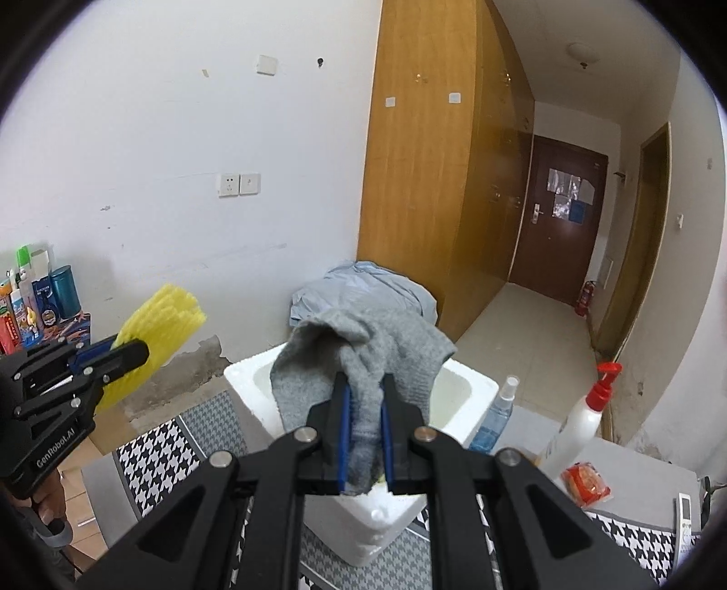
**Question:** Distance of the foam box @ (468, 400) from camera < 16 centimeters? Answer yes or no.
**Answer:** no

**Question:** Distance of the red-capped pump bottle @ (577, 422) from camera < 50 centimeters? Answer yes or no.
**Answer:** yes

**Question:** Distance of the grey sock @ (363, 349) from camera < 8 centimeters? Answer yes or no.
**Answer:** no

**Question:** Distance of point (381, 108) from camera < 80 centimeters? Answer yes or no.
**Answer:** no

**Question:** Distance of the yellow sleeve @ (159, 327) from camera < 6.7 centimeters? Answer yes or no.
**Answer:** no

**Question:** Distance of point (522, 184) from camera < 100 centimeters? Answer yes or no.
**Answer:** no

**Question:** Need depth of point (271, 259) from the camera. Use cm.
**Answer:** Point (271, 259) sits about 117.7 centimeters away.

